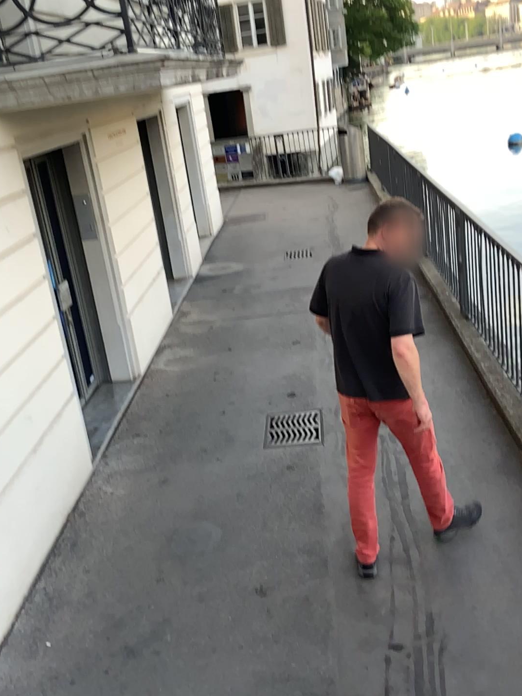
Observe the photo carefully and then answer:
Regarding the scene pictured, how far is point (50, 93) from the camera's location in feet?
14.3

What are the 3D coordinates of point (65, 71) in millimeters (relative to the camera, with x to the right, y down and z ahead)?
(-1088, -1538, 4259)

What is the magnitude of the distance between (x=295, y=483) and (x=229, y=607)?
1.21 meters

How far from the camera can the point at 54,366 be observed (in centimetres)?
491

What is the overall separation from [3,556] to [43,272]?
1826mm

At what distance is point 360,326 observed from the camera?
11.2ft

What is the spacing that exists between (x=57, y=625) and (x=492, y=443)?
2.78 m

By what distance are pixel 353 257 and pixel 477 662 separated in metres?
1.78

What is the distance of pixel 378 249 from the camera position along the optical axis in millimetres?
3410

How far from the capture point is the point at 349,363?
3.54m

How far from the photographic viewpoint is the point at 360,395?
3563 millimetres

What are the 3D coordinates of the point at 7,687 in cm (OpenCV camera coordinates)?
(-112, 150, 347)

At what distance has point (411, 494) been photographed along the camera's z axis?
429 centimetres

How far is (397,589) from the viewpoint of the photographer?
3.75m

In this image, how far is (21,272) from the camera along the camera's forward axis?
4.53m

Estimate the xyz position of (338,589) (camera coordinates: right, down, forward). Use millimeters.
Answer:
(378, 1171, 3814)
